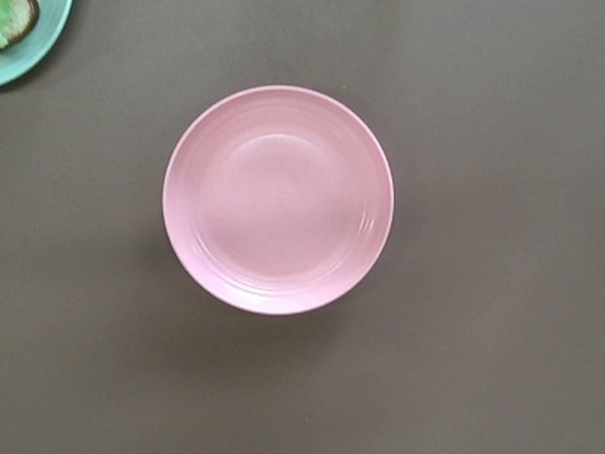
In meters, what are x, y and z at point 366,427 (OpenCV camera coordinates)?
(0.065, 0.205, 0.577)

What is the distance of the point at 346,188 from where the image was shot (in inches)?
20.49

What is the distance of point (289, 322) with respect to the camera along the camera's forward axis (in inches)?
21.62

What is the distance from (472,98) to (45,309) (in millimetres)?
429

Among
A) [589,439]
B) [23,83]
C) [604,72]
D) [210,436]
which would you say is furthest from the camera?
[589,439]

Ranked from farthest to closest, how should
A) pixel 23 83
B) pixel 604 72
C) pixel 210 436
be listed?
1. pixel 210 436
2. pixel 604 72
3. pixel 23 83

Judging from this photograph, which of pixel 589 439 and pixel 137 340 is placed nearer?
pixel 137 340

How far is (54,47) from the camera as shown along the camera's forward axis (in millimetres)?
483

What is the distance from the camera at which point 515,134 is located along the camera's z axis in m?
0.532

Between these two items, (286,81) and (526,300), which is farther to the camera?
(526,300)

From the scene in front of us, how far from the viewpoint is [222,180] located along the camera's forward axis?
1.686ft

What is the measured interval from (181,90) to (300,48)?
10.6cm

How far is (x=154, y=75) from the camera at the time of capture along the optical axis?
0.496 meters

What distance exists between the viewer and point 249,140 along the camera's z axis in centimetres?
50.8

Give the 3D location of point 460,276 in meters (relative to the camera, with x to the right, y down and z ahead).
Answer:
(0.151, 0.048, 0.555)

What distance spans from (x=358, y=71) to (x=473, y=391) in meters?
0.333

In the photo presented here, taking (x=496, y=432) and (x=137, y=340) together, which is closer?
(x=137, y=340)

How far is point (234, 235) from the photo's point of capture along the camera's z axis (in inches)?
20.64

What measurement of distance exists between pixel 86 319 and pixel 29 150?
158 mm

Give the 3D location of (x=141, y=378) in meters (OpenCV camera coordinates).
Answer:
(-0.155, 0.145, 0.545)

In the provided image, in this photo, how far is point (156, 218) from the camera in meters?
0.519

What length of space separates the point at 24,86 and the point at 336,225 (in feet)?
0.944

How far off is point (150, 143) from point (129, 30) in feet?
0.298
